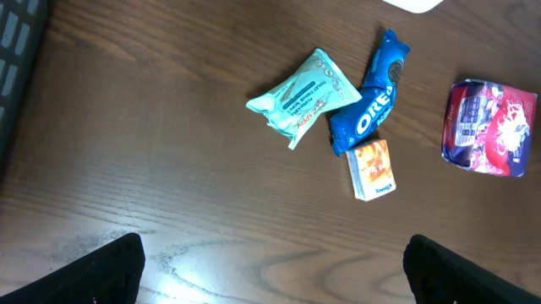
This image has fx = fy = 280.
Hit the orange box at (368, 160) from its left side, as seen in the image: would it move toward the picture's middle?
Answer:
no
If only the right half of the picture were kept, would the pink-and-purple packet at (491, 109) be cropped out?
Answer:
no
